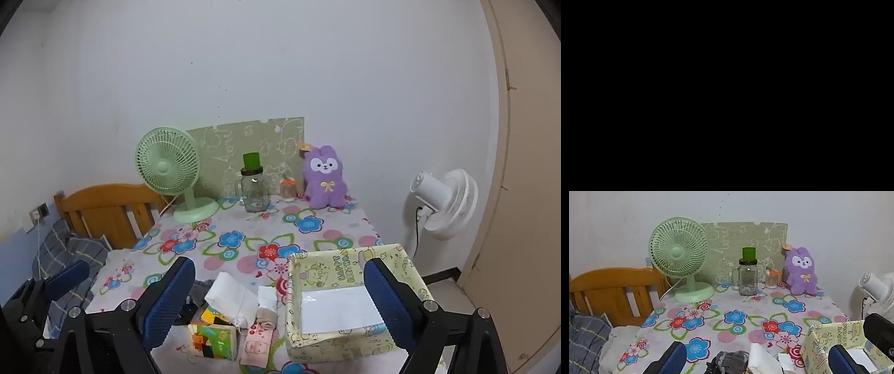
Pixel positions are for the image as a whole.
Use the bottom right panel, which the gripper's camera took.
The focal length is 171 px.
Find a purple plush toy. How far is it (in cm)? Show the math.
Location: (801, 272)
Endpoints: (787, 273), (814, 269)
Size in the image = √((814 - 787)² + (273 - 269)²) = 27 px
Actual size ≈ 11.7 cm
Distance = focal length × actual size / size in the image = 171 × 11.7 / 27 = 74.1 cm
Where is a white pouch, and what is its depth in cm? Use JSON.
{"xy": [765, 365], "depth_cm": 29.1}
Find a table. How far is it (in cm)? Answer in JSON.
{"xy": [783, 309], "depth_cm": 59.6}
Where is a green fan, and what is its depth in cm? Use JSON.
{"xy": [679, 261], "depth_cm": 51.2}
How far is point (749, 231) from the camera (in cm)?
71.7
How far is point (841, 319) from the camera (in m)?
0.532
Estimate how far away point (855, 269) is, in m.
0.847
